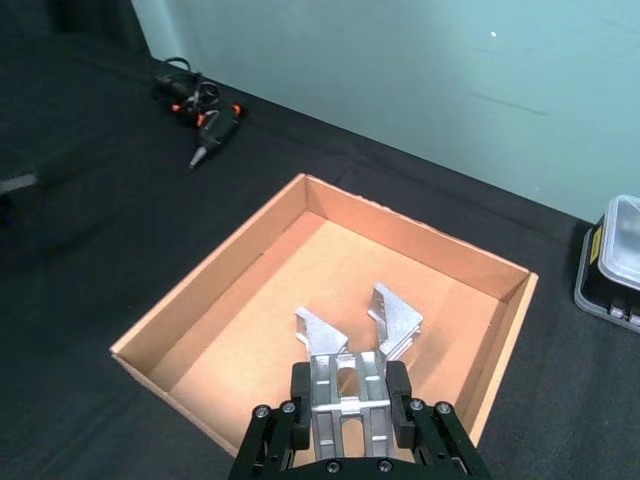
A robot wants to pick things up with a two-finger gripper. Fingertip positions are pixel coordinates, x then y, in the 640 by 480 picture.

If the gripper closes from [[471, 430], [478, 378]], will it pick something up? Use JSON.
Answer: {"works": false, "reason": "too_narrow"}

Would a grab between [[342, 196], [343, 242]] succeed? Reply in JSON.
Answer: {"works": true}

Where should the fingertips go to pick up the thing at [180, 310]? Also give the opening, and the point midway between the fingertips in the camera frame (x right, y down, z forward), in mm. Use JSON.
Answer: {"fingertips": [[449, 388], [502, 419]], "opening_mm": 34, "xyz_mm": [96, 100, 241]}

